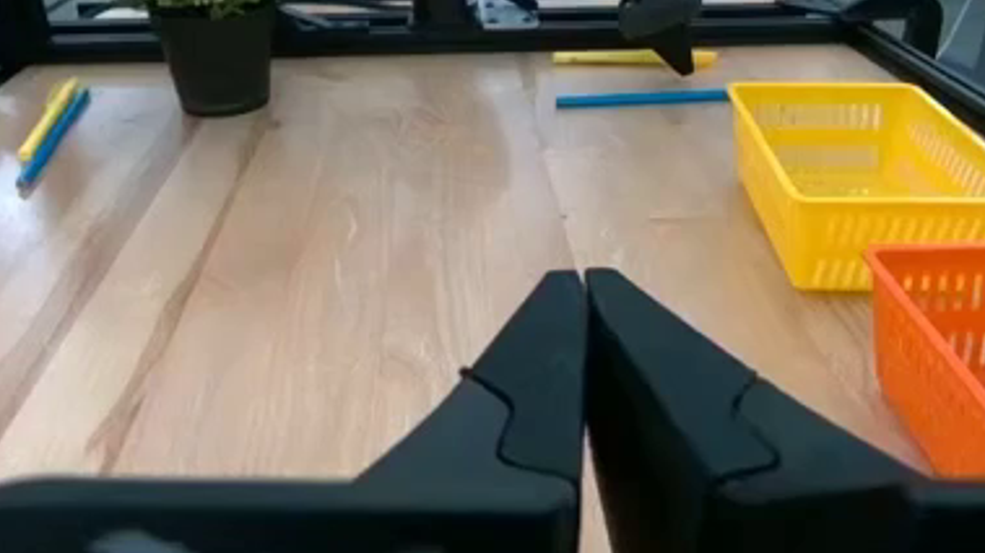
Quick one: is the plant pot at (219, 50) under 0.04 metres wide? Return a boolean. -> false
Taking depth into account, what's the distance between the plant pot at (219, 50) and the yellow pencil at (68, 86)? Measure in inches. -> roughly 6.1 inches
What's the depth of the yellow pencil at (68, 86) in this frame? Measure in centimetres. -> The camera is 64.0 centimetres from the yellow pencil at (68, 86).
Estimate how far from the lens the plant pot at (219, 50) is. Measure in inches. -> Looks like 22.6 inches.
